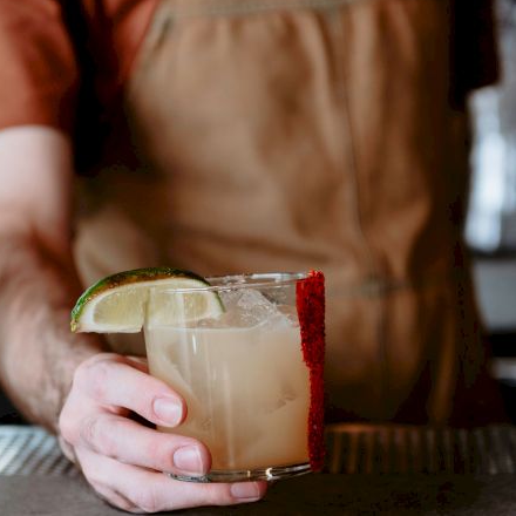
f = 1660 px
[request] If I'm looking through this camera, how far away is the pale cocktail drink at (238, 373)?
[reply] Close to 77.5cm.
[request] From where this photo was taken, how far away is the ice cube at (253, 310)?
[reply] It's about 77.3cm away.
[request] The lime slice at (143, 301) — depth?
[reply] Looks like 78.7cm.
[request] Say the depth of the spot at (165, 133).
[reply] 115.2cm, roughly.
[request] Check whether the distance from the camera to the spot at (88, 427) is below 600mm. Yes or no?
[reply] No.
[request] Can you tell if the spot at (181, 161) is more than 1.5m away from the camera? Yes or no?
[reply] No.
